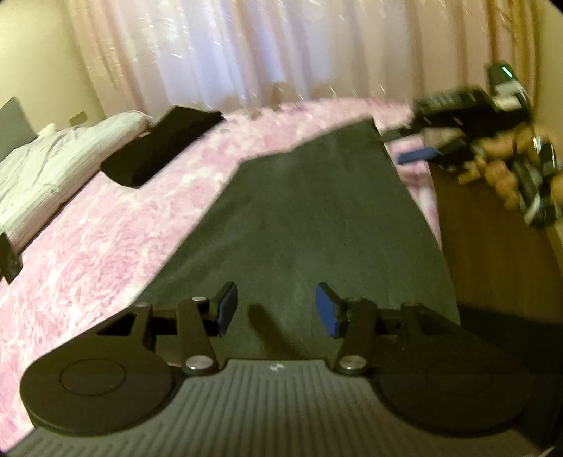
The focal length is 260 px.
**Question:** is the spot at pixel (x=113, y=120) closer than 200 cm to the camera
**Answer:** Yes.

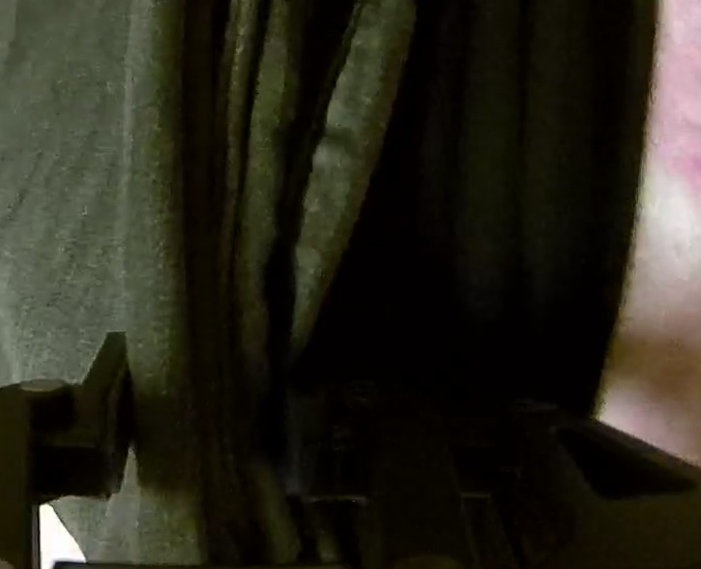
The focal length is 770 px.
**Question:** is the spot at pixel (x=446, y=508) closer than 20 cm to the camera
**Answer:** Yes.

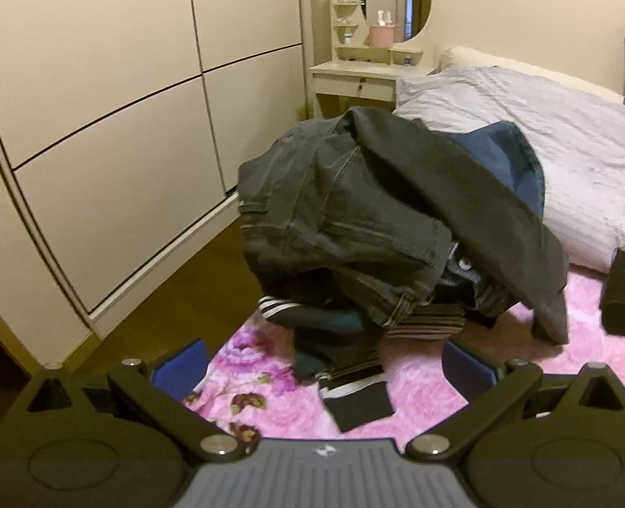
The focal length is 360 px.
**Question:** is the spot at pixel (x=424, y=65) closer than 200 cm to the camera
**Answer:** Yes.

